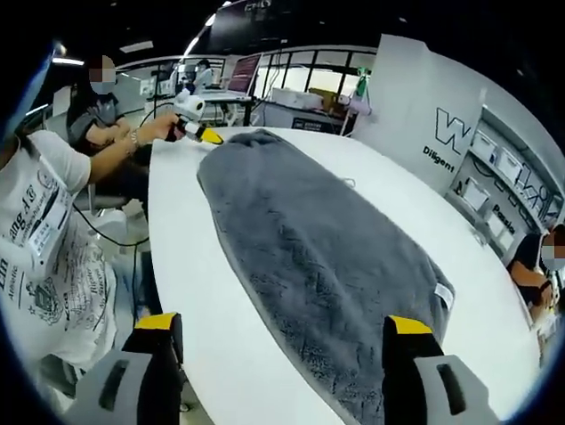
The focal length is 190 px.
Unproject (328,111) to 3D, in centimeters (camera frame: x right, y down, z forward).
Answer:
(68.0, -151.3, 245.8)

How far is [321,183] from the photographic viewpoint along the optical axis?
415 millimetres

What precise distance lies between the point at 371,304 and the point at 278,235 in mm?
151

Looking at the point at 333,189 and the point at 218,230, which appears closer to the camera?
the point at 218,230

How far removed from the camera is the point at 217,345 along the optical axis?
5.08 inches

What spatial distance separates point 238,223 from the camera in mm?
254

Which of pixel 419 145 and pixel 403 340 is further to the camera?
pixel 419 145

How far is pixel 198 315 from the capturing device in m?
0.147

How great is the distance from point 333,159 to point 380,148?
2.268m

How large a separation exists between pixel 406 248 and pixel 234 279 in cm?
30.2

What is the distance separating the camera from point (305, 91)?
3796 millimetres

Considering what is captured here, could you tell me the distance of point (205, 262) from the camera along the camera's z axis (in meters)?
0.199

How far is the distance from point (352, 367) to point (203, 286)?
0.173m

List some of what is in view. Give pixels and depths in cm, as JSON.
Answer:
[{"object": "towel", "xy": [309, 257], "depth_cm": 22.9}]

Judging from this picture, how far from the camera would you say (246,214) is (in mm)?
273

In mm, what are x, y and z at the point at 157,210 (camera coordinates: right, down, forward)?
(-197, -7, 248)

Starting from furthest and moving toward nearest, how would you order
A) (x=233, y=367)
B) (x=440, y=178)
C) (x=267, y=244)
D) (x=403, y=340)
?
1. (x=440, y=178)
2. (x=267, y=244)
3. (x=233, y=367)
4. (x=403, y=340)

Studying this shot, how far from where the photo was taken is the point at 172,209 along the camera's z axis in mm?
257
